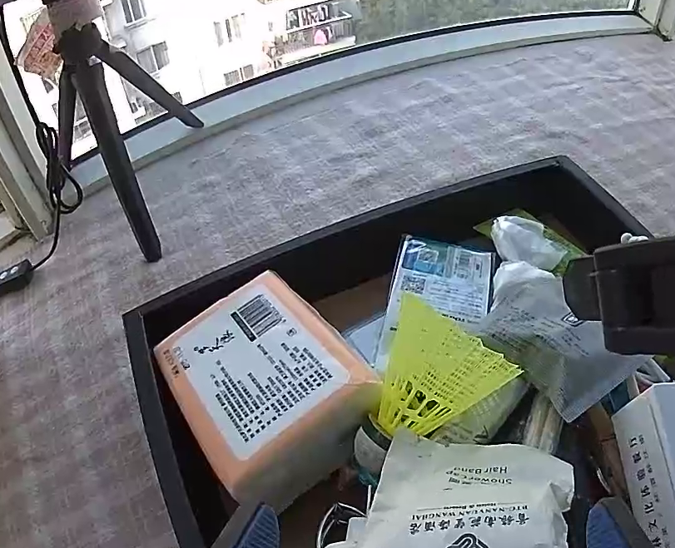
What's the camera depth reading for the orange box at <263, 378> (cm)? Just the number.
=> 23.8
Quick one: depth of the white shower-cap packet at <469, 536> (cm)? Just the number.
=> 13.4
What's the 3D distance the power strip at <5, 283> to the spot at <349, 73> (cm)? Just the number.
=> 38.8
